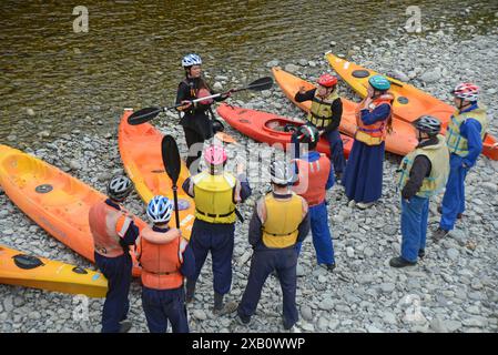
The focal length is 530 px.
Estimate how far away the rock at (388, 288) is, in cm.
566.0
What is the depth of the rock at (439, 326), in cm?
514.1
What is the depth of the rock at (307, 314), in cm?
535.5
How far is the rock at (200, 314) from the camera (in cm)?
529.7
